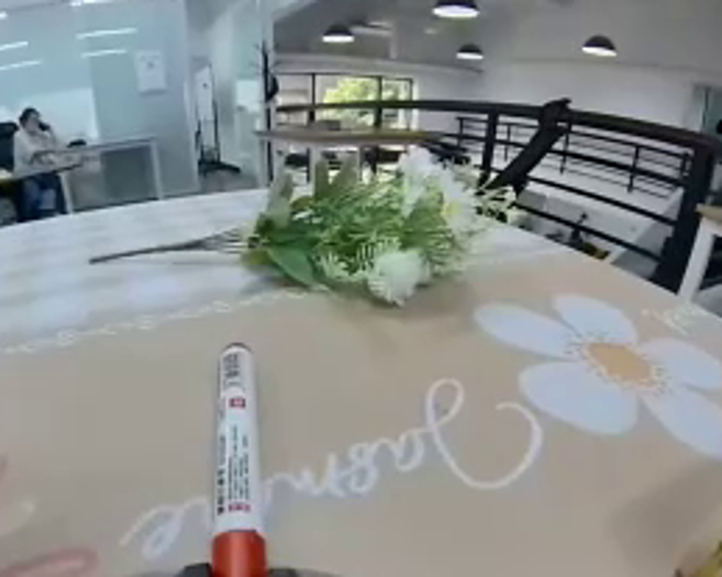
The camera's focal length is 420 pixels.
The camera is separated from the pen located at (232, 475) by 0.12 m.
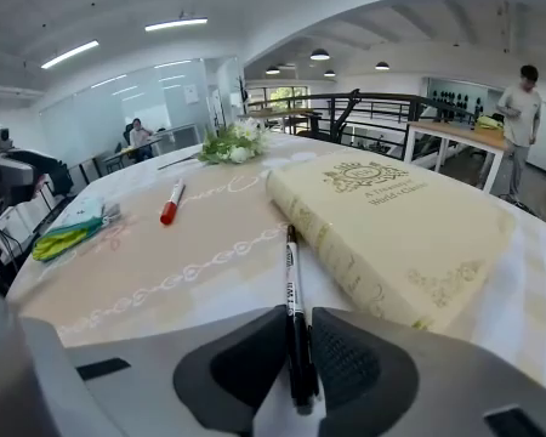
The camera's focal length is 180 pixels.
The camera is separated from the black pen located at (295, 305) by 0.12 m.
